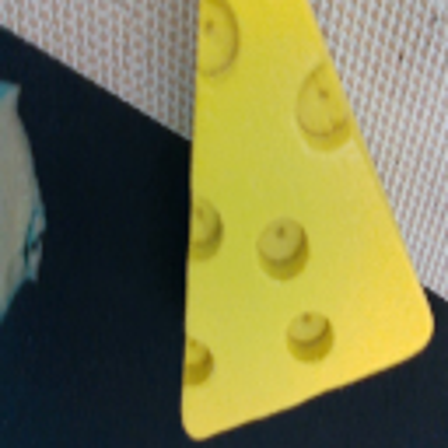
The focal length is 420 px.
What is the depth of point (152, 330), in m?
0.113
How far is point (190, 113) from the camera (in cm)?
9.0
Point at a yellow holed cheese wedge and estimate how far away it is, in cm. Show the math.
Location: (306, 288)
Opposite edges: (193, 216), (392, 223)
Size in the image = sqrt((392 - 193)^2 + (223 - 216)^2) = 199 px
Physical size ≈ 3.4 cm
Depth = focal length * physical size / size in the image = 420 * 3.4 / 199 = 7.2 cm
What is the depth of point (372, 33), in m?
0.085
